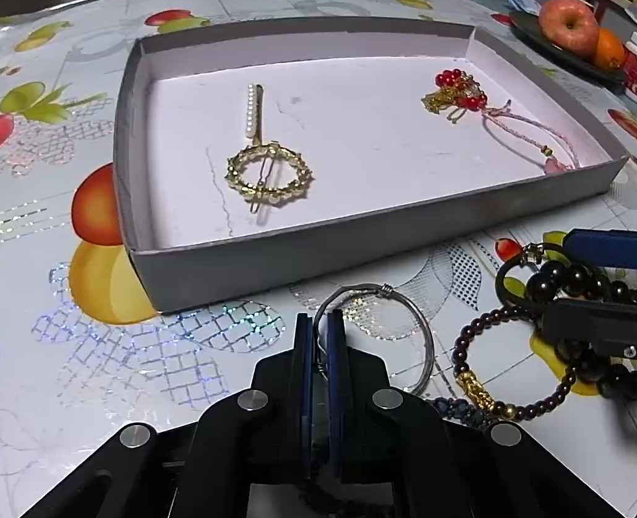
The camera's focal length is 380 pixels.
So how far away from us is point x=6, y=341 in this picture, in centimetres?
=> 12
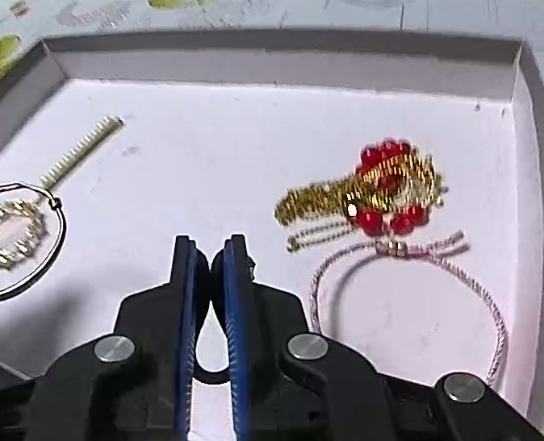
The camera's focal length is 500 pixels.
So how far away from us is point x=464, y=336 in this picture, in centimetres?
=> 16
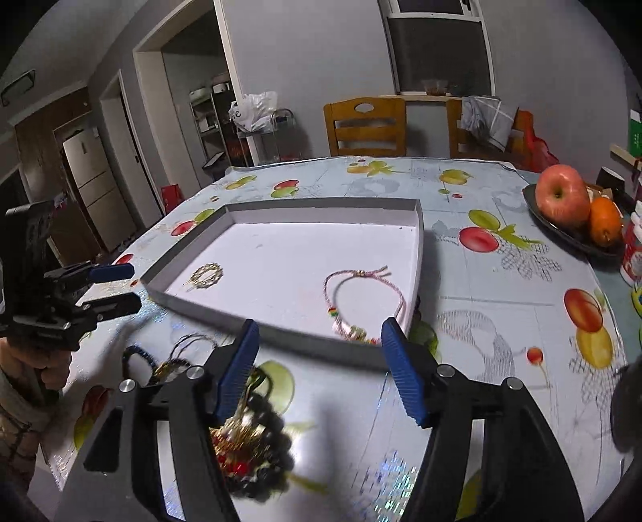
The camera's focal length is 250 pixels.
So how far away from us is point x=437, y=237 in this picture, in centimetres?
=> 26
